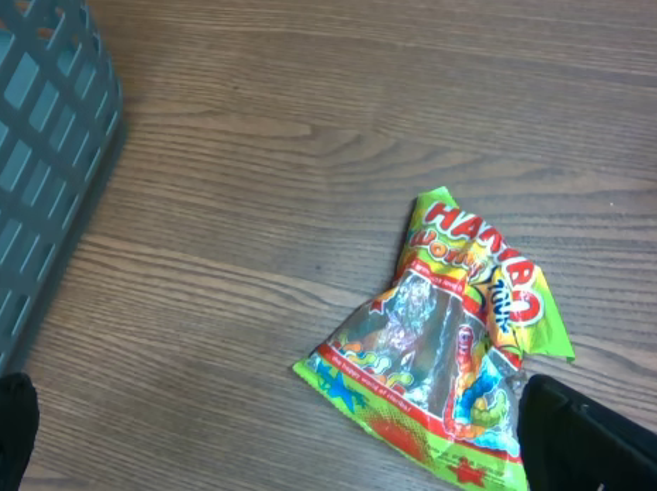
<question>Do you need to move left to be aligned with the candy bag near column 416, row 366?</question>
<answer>No</answer>
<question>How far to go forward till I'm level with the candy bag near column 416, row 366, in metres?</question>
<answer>0.135 metres</answer>
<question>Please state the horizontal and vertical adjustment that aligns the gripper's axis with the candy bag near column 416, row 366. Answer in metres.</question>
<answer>0.084 metres right, 0.111 metres down</answer>
